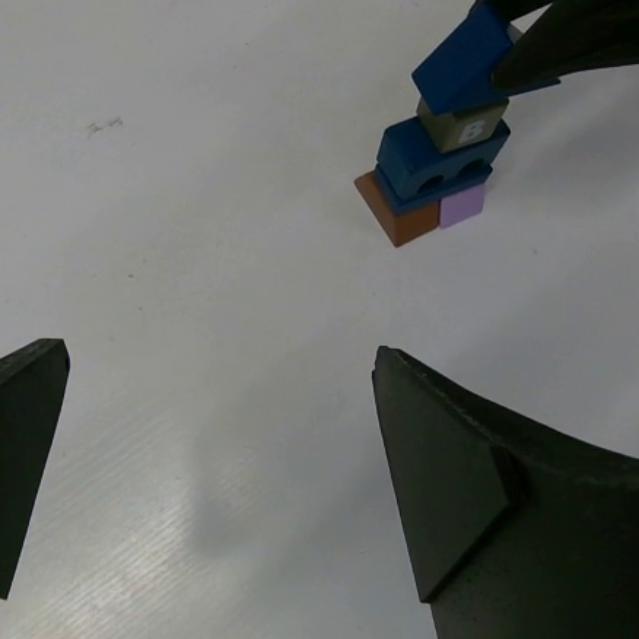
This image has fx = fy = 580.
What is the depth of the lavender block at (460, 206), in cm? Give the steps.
Physical span ≈ 2.8 cm
Edges: (441, 214), (483, 197)
Span in pixels = √((483 - 441)² + (214 - 197)²) = 45 px
Depth = focal length · physical span / span in pixels = 580 · 2.8 / 45 = 36.1 cm
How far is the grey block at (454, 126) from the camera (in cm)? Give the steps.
Physical span ≈ 3.4 cm
Edges: (423, 126), (496, 126)
Span in pixels = 496 - 423 = 73 px
Depth = focal length · physical span / span in pixels = 580 · 3.4 / 73 = 27.0 cm
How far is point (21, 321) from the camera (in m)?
0.347
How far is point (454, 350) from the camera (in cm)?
32.5
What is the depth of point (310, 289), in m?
0.343
